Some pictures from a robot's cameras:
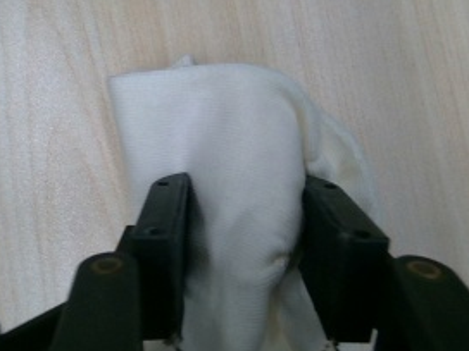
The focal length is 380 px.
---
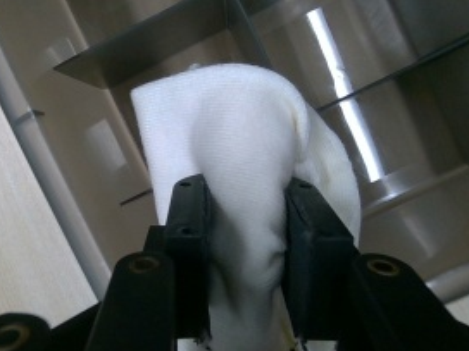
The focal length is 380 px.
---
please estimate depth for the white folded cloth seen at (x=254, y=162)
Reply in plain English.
Approximately 8.6 cm.
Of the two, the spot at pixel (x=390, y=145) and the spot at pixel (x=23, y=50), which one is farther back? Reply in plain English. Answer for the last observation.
The spot at pixel (x=390, y=145) lies farther out.
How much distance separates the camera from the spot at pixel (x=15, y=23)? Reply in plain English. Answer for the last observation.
12.5 cm from the camera.
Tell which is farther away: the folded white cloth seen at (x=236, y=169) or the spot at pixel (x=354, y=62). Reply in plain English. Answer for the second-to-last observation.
The spot at pixel (x=354, y=62) is further.
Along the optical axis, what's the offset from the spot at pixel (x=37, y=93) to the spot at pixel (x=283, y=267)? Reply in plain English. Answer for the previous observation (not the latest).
That's about -2.3 cm.
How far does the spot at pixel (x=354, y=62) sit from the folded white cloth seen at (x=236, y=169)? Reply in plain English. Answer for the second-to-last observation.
About 6.3 cm, straight-line.
